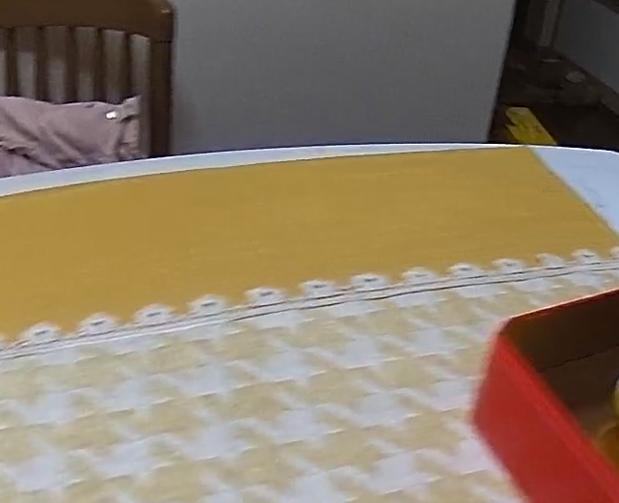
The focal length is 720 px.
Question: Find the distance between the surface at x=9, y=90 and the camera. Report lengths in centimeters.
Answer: 110.9

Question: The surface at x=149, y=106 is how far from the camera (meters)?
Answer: 1.047

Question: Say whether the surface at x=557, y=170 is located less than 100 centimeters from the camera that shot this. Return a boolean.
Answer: True

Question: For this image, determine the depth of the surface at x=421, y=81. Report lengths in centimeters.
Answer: 140.2

